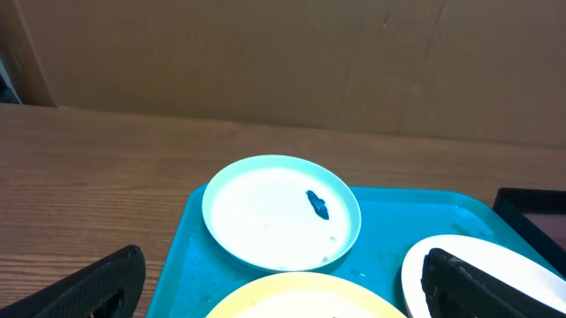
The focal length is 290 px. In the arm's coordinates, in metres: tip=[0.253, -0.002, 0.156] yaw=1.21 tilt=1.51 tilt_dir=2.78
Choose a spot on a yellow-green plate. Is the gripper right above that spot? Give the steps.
Yellow-green plate: at (301, 301)
Where the gripper would land: below the picture
Gap right in the picture ≈ 0.033 m
Gap up in the picture ≈ 0.093 m
Picture right, in the arm's axes = (cos(yaw), sin(yaw)) = (cos(1.21), sin(1.21)) = (0.353, 0.936)
Picture up, in the arm's axes = (-sin(yaw), cos(yaw)) = (-0.936, 0.353)
Move = gap right × picture right + gap up × picture up = 0.033 × (0.353, 0.936) + 0.093 × (-0.936, 0.353) = (-0.075, 0.064) m
Goal = tip + move = (0.253, -0.002) + (-0.075, 0.064) = (0.178, 0.062) m
Distance to move = √((-0.075)² + 0.064²) = 0.099 m
Lined up (within 0.02 m)? 0.099 ≥ 0.02, so no
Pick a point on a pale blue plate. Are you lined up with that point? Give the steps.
Pale blue plate: at (281, 212)
Where the gripper would land: below the picture
Gap right in the picture ≈ 0.013 m
Gap up in the picture ≈ 0.208 m
Picture right, in the arm's axes = (cos(yaw), sin(yaw)) = (cos(1.21), sin(1.21)) = (0.353, 0.936)
Picture up, in the arm's axes = (-sin(yaw), cos(yaw)) = (-0.936, 0.353)
Move = gap right × picture right + gap up × picture up = 0.013 × (0.353, 0.936) + 0.208 × (-0.936, 0.353) = (-0.190, 0.086) m
Goal = tip + move = (0.253, -0.002) + (-0.190, 0.086) = (0.063, 0.084) m
Distance to move = √((-0.190)² + 0.086²) = 0.209 m
Lined up (within 0.02 m)? 0.209 ≥ 0.02, so no
